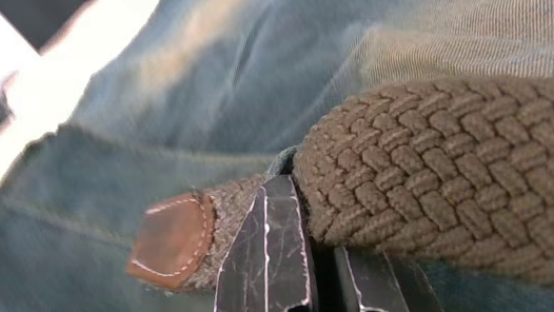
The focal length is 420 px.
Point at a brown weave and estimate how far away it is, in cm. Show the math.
Pixel: (473, 174)
Opposite edges: (452, 263), (460, 80)
Span in pixels = sqrt((460 - 452)**2 + (263 - 80)**2) = 183 px
Real span ~ 2.8 cm
Depth = focal length * real span / span in pixels = 420 * 2.8 / 183 = 6.4 cm
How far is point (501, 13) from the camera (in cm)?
13.6
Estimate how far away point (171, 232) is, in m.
0.126
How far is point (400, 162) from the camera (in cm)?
6.3
